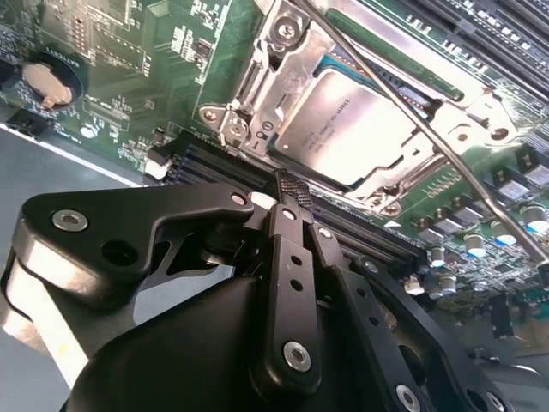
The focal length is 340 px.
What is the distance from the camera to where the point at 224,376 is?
0.060 meters

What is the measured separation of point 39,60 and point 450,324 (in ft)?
0.899

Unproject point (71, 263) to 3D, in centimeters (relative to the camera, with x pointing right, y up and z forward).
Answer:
(-3.8, -1.1, 6.3)

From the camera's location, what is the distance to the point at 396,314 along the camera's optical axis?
10.6 cm

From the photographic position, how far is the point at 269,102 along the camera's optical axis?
122 mm

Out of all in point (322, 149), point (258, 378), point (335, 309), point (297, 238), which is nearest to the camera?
point (258, 378)

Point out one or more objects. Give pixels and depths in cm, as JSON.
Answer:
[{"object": "cpu cover", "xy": [288, 81], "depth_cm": 11.4}, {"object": "thin metal locking lever", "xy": [429, 130], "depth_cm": 8.1}]

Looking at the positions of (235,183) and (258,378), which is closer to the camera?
(258,378)

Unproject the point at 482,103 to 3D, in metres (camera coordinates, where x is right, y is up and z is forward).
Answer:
(0.068, 0.033, 0.109)

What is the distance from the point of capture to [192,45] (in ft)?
0.392

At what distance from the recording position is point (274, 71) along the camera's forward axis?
0.372ft

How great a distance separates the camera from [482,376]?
0.295 feet

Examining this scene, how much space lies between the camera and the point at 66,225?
6.8cm

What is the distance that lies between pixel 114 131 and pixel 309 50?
108 millimetres

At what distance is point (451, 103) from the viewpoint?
0.109 metres

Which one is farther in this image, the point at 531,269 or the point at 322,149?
the point at 531,269

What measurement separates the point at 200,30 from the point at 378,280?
104 millimetres

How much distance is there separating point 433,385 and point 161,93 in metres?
0.138
